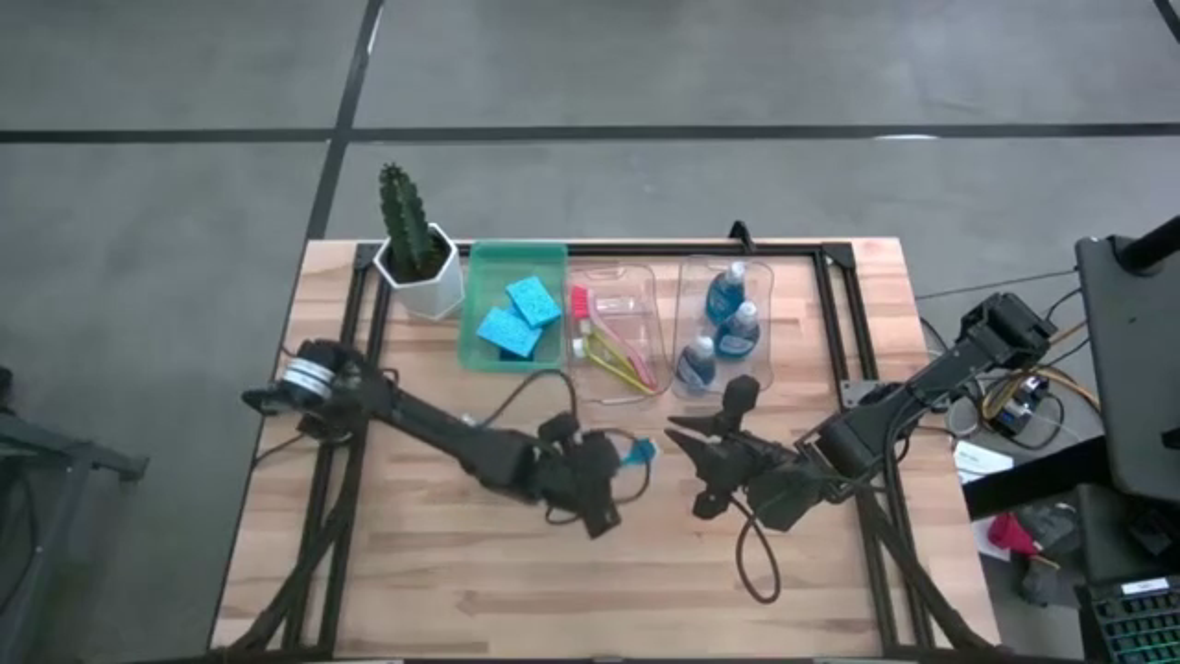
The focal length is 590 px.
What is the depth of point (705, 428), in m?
0.746
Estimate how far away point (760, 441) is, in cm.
72.6
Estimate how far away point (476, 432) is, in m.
0.722
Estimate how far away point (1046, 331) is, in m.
0.671
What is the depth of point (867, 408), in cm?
66.2
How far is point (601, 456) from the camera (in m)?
0.817
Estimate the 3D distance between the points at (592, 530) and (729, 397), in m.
0.286
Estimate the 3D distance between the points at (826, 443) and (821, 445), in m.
0.008
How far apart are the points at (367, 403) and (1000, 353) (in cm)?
69.6
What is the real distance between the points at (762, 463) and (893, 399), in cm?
16.3
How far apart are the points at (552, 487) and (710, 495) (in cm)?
19.7
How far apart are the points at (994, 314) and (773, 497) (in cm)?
35.0
